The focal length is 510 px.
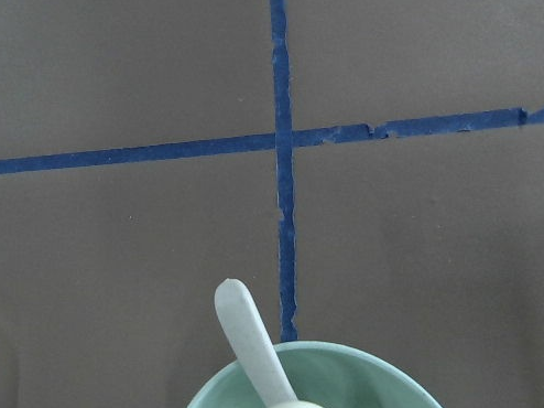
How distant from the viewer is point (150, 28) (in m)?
0.33

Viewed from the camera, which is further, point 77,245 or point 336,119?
point 77,245

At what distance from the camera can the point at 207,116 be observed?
0.31m

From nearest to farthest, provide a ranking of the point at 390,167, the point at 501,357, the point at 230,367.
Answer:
the point at 230,367, the point at 501,357, the point at 390,167

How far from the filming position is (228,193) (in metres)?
0.30

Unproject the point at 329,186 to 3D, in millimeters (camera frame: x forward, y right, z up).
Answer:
(290, 33, 10)

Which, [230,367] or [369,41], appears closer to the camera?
[230,367]

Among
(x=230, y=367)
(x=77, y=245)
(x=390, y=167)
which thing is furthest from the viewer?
(x=77, y=245)

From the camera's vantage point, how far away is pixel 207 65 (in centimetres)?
32.0

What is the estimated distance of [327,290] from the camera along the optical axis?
28.1 cm

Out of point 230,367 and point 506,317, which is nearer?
point 230,367

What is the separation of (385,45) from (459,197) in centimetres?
9.7

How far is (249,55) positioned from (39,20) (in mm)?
161

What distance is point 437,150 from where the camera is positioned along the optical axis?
28.0cm

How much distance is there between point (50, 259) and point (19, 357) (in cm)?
6.5

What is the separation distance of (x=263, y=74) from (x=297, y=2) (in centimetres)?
4.9

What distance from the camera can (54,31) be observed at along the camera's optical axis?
13.84 inches

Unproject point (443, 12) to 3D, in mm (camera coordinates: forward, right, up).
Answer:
(292, 96, 108)

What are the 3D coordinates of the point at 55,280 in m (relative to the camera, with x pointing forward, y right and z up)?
(0.320, -0.138, -0.049)

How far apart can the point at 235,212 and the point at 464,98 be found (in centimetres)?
14.2

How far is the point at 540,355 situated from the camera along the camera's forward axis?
253 millimetres

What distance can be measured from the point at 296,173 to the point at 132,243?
0.11 m

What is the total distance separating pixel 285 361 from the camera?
23.6 centimetres
